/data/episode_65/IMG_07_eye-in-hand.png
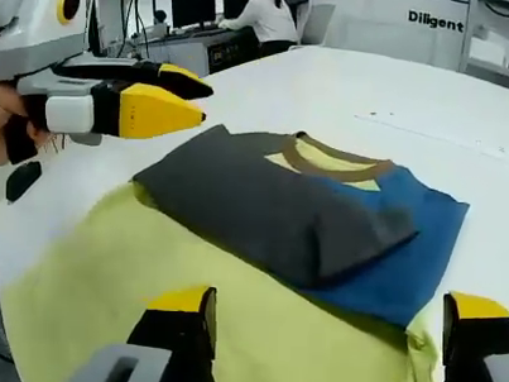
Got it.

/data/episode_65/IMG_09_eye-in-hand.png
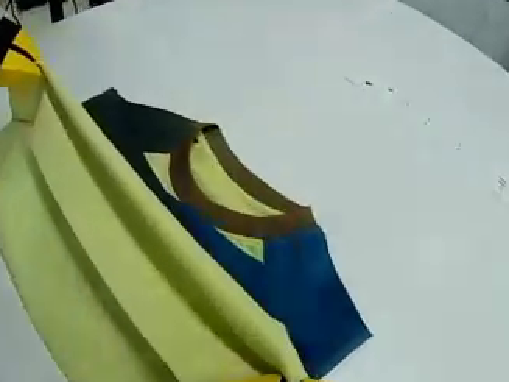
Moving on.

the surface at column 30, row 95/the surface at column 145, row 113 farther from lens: the surface at column 145, row 113
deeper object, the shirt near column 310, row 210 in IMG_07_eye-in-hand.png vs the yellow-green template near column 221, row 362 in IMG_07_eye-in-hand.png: the shirt
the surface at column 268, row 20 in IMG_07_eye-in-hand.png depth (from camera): 1750 millimetres
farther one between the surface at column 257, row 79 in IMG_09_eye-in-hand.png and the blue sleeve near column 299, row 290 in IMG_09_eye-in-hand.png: the surface at column 257, row 79 in IMG_09_eye-in-hand.png
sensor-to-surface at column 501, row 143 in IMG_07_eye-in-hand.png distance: 292 millimetres
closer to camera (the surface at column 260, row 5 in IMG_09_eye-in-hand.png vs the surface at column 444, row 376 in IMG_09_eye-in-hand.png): the surface at column 444, row 376 in IMG_09_eye-in-hand.png
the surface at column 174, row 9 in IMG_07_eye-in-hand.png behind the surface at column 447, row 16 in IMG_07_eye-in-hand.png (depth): 680 millimetres
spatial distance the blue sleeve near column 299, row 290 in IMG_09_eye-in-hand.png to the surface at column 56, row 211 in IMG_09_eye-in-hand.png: 186 millimetres
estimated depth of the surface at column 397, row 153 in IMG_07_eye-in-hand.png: 301 millimetres
